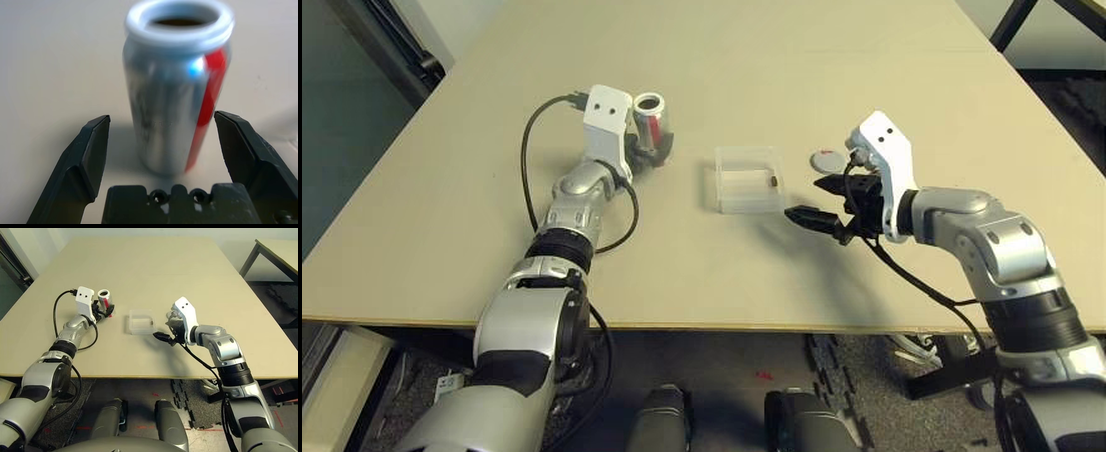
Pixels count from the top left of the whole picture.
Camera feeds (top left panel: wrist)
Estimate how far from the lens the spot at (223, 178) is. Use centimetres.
Close to 13.4 cm.
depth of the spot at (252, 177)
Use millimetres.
Roughly 78 mm from the viewpoint.
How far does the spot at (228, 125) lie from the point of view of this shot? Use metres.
The spot at (228, 125) sits about 0.100 m away.
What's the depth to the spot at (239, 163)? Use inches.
It's 3.4 in away.
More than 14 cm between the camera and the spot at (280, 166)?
Nope
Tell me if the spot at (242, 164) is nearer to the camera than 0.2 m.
Yep
